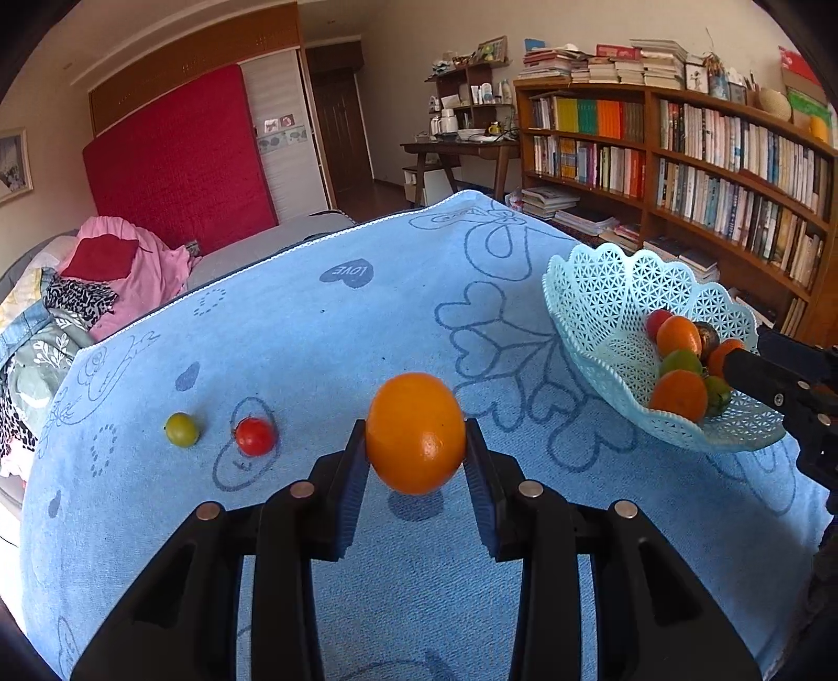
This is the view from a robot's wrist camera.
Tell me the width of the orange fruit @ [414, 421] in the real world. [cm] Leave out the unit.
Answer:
3.4
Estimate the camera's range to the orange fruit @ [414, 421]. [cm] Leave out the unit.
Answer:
10.1
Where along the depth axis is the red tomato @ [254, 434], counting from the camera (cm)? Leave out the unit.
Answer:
18.7
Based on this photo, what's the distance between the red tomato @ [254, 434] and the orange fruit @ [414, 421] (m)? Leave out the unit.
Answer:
0.139
